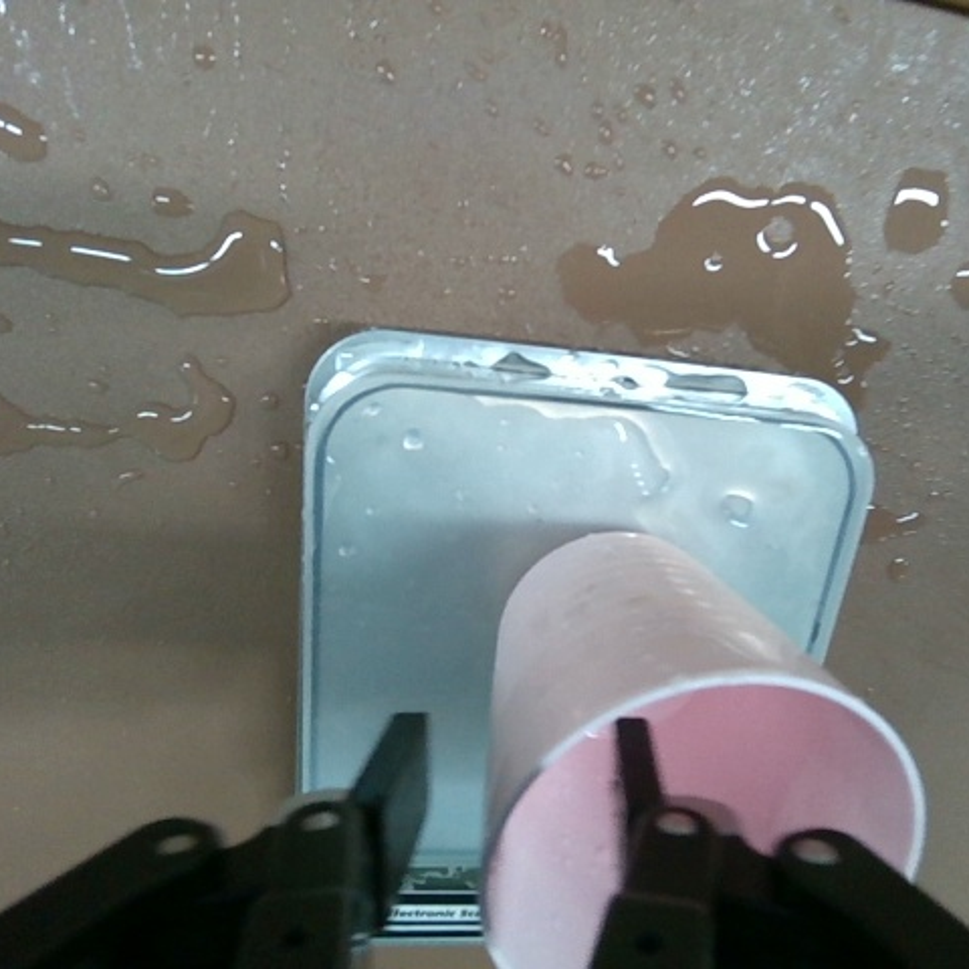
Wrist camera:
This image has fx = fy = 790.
alignment offset from the tool axis to the scale at pixel <402, 548>	Left 0.030 metres and up 0.047 metres.
the pink cup at pixel <622, 689> horizontal side vs hand	Right.
fingers to the scale at pixel <402, 548> forward along the gripper's axis	0.030 metres.
